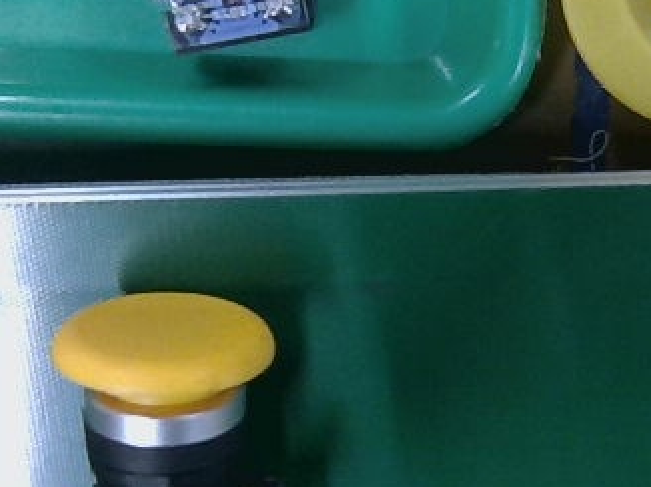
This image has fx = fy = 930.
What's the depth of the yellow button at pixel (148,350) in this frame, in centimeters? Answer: 16.6
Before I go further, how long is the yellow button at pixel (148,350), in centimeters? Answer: 3.9
